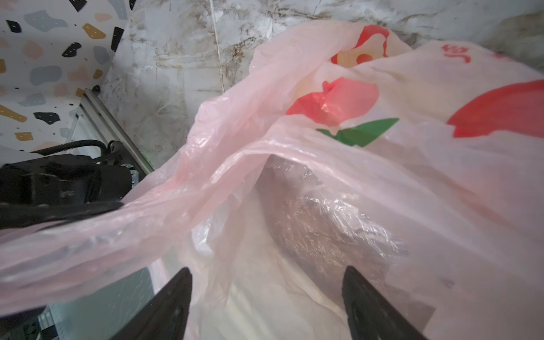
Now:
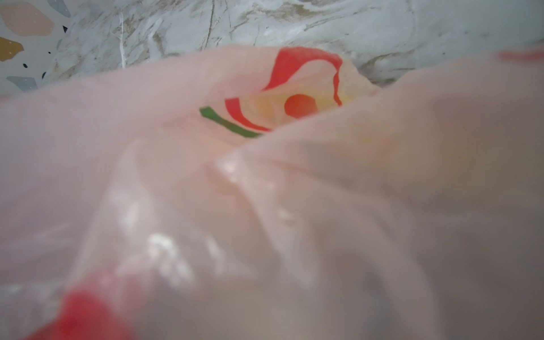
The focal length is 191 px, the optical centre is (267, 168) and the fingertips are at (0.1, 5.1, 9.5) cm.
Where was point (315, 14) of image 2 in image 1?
out of view
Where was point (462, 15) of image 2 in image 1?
out of view
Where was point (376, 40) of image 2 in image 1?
[412, 3]
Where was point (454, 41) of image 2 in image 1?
[464, 9]
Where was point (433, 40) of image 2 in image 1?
[451, 7]
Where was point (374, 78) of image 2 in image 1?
[406, 30]
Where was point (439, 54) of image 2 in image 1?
[452, 18]
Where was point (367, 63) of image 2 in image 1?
[402, 19]
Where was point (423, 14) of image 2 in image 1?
out of view
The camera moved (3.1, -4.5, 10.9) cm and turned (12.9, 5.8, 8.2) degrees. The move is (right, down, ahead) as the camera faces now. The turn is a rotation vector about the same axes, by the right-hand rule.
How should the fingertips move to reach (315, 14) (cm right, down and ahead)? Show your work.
Match in image 1: out of view, so can't triangulate
Estimated depth ≈ 16.0 cm
Right of the camera ≈ 4.0 cm
Down from the camera ≈ -12.1 cm
Offset = (right, down, depth) − fingertips = (4.0, -12.1, 16.0) − (0.1, 5.1, 9.5) = (3.9, -17.2, 6.5) cm
Between the fingers? no
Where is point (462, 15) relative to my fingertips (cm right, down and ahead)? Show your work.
Match in image 1: out of view, so can't triangulate
Estimated depth ≈ 12.2 cm
Right of the camera ≈ 12.6 cm
Down from the camera ≈ -9.2 cm
Offset = (right, down, depth) − fingertips = (12.6, -9.2, 12.2) − (0.1, 5.1, 9.5) = (12.5, -14.3, 2.7) cm
Between the fingers? no
